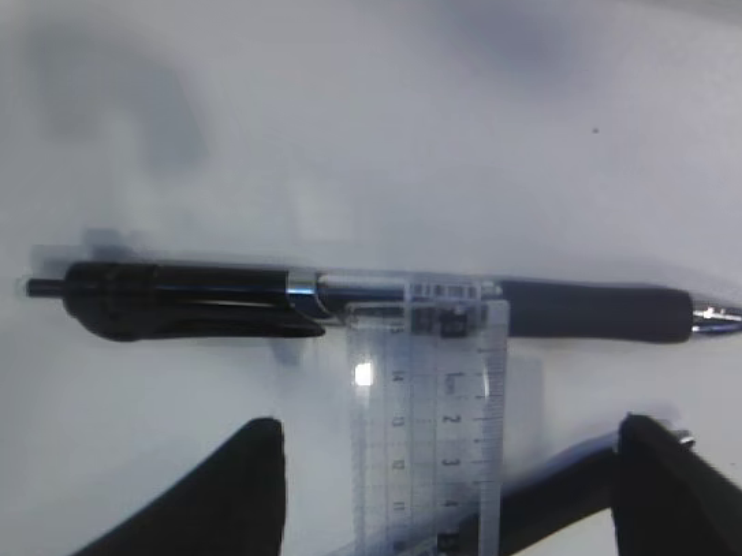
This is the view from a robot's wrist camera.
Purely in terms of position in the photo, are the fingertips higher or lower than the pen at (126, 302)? In the photo, the fingertips appear lower than the pen at (126, 302).
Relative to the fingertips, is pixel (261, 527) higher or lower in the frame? Pixel (261, 527) is lower in the frame.
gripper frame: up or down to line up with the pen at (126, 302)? Go up.
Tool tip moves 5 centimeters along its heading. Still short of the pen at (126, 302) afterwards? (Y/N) N
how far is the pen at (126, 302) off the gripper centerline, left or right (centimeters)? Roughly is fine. About 6 centimeters to the left, I think.
